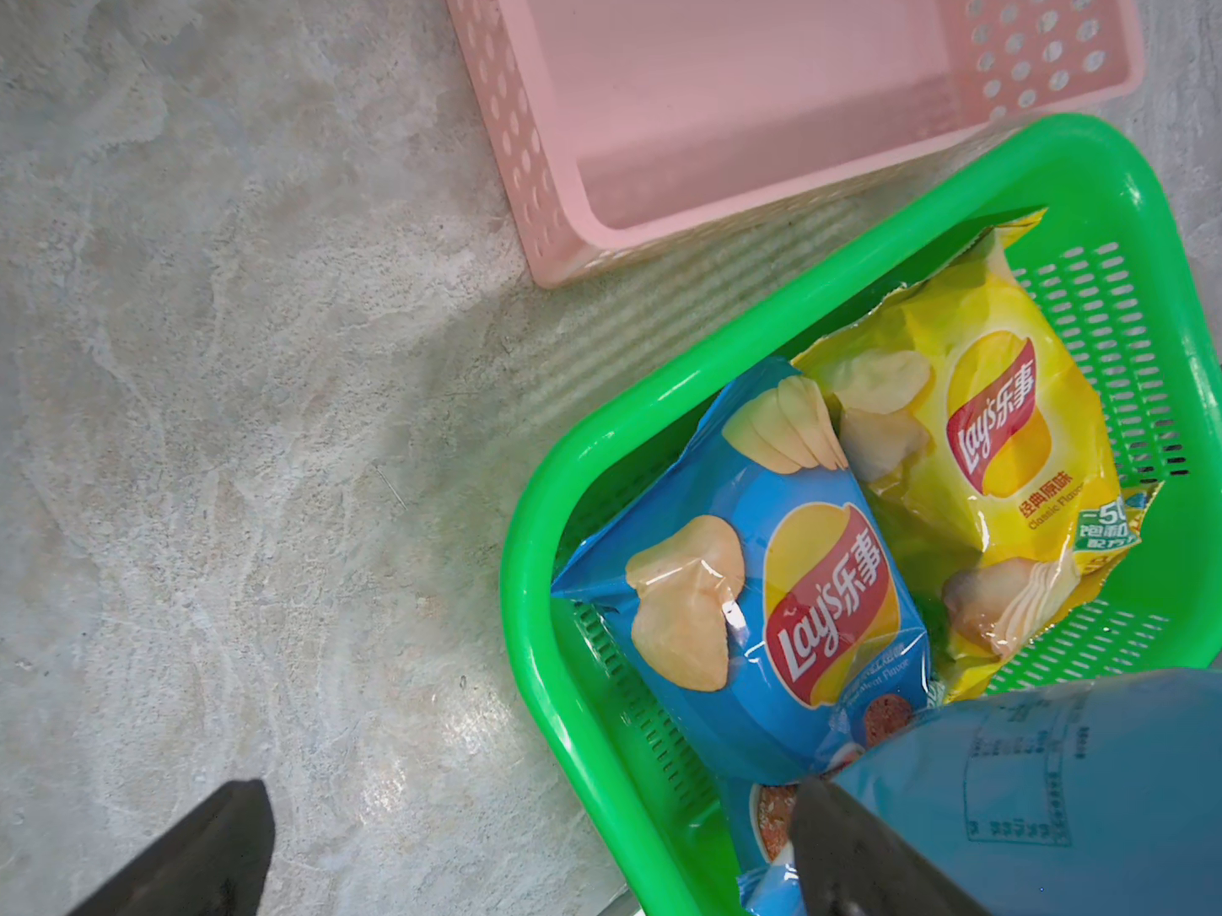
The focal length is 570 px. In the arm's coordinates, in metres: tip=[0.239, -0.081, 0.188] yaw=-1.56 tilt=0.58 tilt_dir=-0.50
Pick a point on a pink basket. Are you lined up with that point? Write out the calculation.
Pink basket: pixel (709, 81)
Spot straight below the gripper: (420, 602)
Error right in the picture ≈ 0.150 m
Error up in the picture ≈ 0.252 m
Picture right, in the arm's axes = (cos(yaw), sin(yaw)) = (cos(-1.56), sin(-1.56)) = (0.011, -1.000)
Picture up, in the arm's axes = (-sin(yaw), cos(yaw)) = (1.000, 0.011)
Move = error right × picture right + error up × picture up = 0.150 × (0.011, -1.000) + 0.252 × (1.000, 0.011) = (0.254, -0.147) m
New position = tip + move = (0.239, -0.081) + (0.254, -0.147) = (0.493, -0.228) m
Distance to move = √(0.254² + (-0.147)²) = 0.293 m
Lined up (within 0.02 m)? 0.293 ≥ 0.02, so no
